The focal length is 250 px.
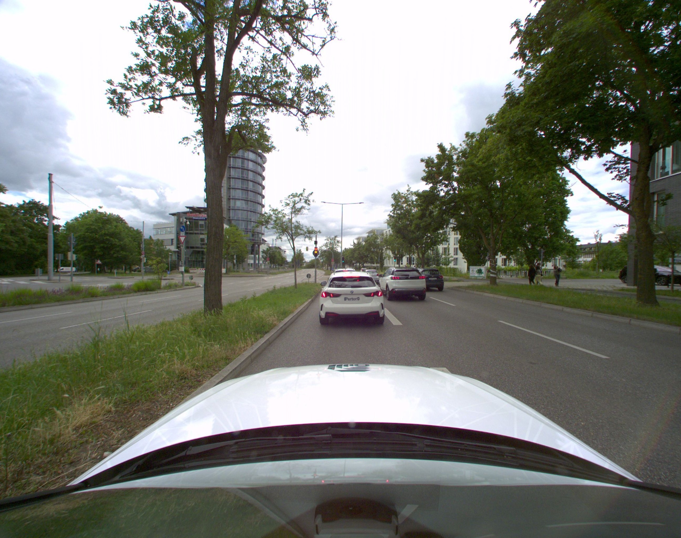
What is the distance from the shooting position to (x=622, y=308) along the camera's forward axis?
300 inches

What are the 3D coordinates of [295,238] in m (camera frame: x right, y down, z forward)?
(-3.12, -1.77, 15.92)

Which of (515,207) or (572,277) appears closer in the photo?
(515,207)

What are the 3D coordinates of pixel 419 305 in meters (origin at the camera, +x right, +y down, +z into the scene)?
(3.03, 1.53, 10.38)

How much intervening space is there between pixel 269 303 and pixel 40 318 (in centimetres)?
770

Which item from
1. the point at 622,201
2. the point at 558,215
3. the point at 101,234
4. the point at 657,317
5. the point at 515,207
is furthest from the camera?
the point at 101,234

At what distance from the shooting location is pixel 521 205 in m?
14.9

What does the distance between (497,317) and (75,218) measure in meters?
79.8

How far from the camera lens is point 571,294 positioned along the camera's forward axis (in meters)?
11.8

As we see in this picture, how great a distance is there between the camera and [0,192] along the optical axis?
21.5 m

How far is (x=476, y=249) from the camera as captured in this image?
99.2 ft

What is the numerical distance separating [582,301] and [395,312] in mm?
6724

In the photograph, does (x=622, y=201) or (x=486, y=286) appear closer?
(x=622, y=201)

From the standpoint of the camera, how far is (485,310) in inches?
356

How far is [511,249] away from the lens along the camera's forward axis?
31889mm

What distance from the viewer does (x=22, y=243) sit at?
142 ft

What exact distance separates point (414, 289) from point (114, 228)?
61.5 metres

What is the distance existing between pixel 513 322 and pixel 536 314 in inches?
73.0

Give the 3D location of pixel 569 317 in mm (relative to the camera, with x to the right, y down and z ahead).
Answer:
(6627, 1471, 7536)

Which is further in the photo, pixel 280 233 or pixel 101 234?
pixel 101 234

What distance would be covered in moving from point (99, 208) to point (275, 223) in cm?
6017

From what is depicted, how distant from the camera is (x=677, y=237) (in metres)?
12.7

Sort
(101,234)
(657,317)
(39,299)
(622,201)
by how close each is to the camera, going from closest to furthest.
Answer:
1. (657,317)
2. (622,201)
3. (39,299)
4. (101,234)
